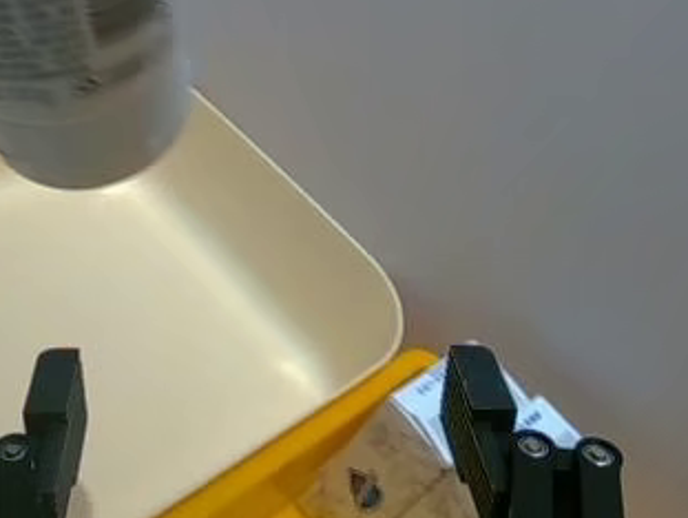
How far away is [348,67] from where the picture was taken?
1.380ft

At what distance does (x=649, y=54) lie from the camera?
13.00 inches

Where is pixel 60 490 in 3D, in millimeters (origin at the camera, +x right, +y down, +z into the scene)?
(-48, 40, 146)

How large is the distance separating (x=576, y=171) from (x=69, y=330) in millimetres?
258

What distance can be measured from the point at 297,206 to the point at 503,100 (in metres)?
0.135

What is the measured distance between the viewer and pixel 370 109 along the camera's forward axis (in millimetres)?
421

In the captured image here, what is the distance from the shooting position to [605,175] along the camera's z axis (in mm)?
357

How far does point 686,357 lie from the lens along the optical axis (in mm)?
361

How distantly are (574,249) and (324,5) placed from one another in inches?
6.38

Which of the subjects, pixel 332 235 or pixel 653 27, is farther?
pixel 332 235

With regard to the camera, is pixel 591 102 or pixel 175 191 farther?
pixel 175 191

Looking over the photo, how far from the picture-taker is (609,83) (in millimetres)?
343

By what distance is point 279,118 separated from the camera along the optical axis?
46.2 cm

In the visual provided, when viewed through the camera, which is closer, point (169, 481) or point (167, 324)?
point (169, 481)

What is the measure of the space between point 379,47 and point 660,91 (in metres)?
0.127

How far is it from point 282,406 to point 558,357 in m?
0.144

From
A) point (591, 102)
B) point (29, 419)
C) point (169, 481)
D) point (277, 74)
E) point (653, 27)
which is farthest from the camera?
point (277, 74)

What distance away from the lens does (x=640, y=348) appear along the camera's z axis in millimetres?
373

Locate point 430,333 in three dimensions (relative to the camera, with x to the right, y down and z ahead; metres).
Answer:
(0.041, 0.036, 0.442)

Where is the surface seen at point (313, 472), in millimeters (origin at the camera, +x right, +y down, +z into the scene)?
(-15, 96, 400)

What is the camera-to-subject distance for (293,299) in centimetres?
48.5

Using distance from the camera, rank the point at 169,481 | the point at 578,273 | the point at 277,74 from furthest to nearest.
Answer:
1. the point at 277,74
2. the point at 169,481
3. the point at 578,273

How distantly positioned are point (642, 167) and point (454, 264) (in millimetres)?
102
